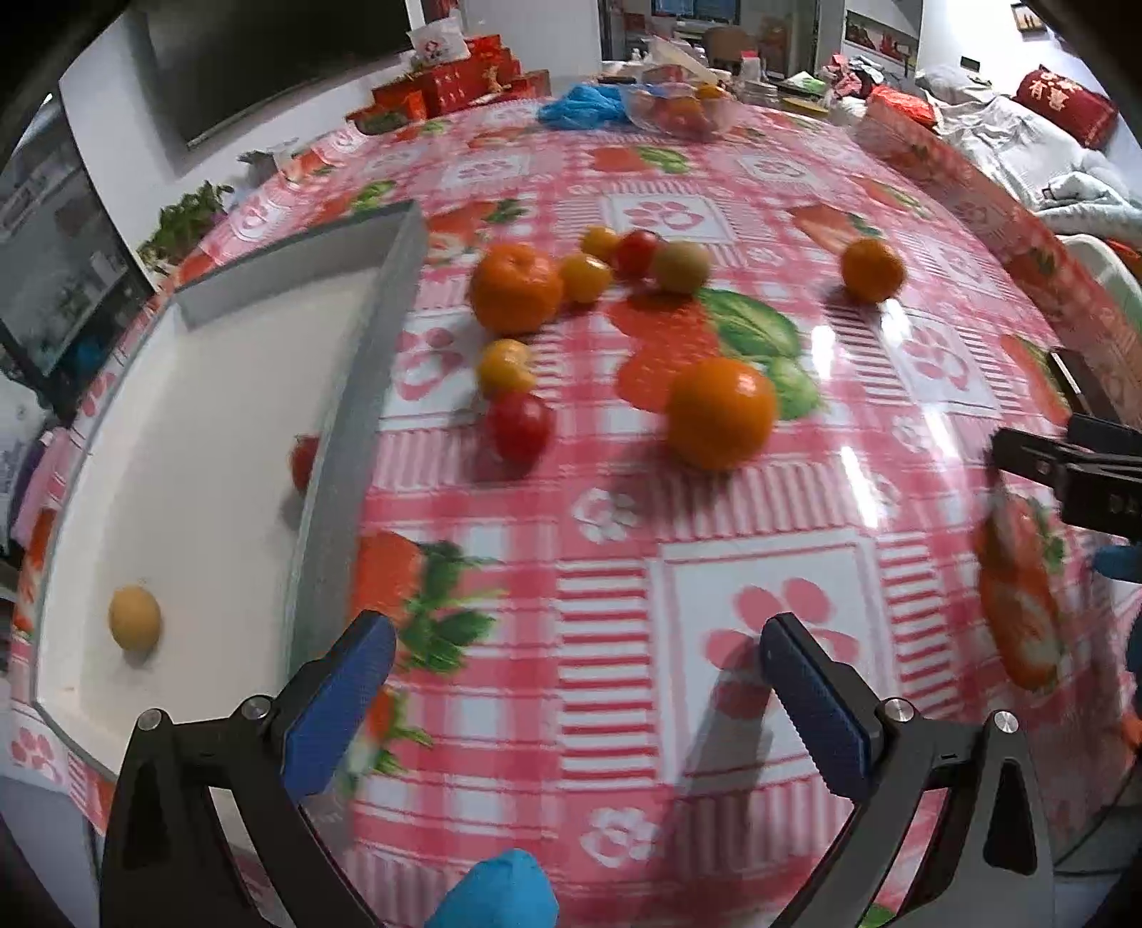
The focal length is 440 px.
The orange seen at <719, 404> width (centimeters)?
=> 3 centimeters
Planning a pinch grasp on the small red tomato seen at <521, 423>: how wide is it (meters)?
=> 0.02 meters
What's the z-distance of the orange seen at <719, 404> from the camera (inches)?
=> 5 inches
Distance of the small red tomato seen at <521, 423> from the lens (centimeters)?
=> 13 centimeters
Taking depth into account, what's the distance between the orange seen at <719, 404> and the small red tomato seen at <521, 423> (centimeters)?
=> 6 centimeters
